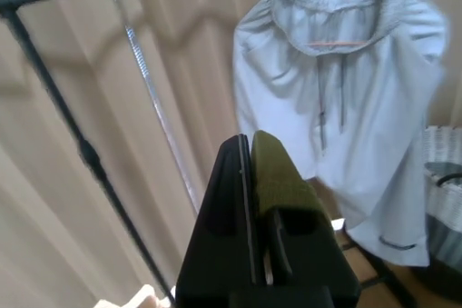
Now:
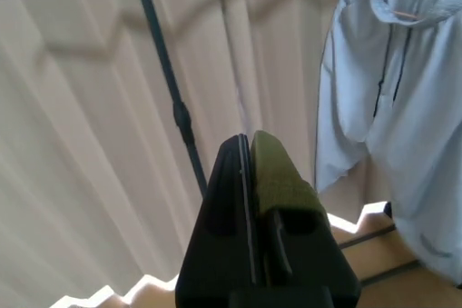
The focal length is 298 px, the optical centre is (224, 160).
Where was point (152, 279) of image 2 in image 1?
[108, 304]
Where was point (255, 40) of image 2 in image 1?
[174, 71]
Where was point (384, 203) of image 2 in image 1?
[342, 220]
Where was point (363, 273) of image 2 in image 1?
hidden
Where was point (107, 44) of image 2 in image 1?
[20, 81]
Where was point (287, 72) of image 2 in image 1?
[213, 100]
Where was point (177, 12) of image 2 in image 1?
[88, 48]
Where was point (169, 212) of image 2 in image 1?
[113, 239]
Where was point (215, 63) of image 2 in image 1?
[135, 95]
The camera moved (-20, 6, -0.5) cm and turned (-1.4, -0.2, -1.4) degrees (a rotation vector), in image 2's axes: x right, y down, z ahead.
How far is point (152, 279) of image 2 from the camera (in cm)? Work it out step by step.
Same point in image 1: (108, 304)
Lens distortion: small
Without the rotation = (108, 304) rotated by (1.4, 0.2, 1.4) degrees = (107, 292)
Disparity in x = 107 - 152 = -45 px
Pixels from centre = 107 - 224 = -117 px
Depth = (focal length * move right - pixels from centre * move ahead) / disparity = (298 * (-20) - (-117) * (-0.5)) / (-45) = (-5960 - 58.5) / (-45) = -6018.5 / (-45) = 133.7 cm
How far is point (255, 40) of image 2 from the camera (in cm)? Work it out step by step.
Same point in image 1: (174, 71)
Lens distortion: small
Without the rotation = (174, 71) rotated by (1.4, 0.2, 1.4) degrees = (177, 62)
Disparity in x = 177 - 255 = -78 px
Pixels from centre = 177 - 224 = -47 px
Depth = (focal length * move right - pixels from centre * move ahead) / disparity = (298 * (-20) - (-47) * (-0.5)) / (-78) = (-5960 - 23.5) / (-78) = -5983.5 / (-78) = 76.7 cm
